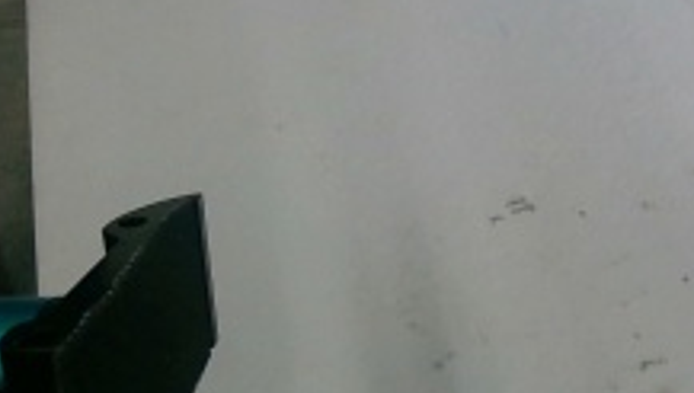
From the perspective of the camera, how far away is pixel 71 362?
6.9 centimetres

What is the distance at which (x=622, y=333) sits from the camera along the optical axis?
8.44 inches

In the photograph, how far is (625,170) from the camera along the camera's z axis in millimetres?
237

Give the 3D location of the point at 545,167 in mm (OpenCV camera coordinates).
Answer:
(70, -10, 241)

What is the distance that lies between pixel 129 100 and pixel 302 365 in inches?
4.81

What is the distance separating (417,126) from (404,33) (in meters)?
0.042

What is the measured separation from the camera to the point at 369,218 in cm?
24.0

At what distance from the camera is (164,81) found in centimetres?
27.2

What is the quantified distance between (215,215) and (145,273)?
164 millimetres

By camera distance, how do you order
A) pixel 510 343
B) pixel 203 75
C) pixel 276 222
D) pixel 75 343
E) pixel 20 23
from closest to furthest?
pixel 75 343 < pixel 510 343 < pixel 276 222 < pixel 203 75 < pixel 20 23

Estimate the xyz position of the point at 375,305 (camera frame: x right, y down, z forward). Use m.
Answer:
(0.010, 0.035, 0.227)

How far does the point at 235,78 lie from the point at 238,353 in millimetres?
105

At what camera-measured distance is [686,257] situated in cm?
22.2

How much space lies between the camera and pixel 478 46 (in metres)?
0.264

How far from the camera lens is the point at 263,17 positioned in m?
0.280

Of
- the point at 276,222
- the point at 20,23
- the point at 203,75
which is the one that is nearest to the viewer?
the point at 276,222

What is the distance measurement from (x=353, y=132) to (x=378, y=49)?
0.038m

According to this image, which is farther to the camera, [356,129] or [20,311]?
[356,129]

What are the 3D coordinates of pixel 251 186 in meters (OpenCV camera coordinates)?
(-0.033, -0.003, 0.250)

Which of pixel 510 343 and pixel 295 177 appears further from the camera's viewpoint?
pixel 295 177

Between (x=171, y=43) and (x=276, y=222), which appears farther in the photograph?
(x=171, y=43)

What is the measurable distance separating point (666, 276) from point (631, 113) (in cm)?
6.2

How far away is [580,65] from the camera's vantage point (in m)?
0.257
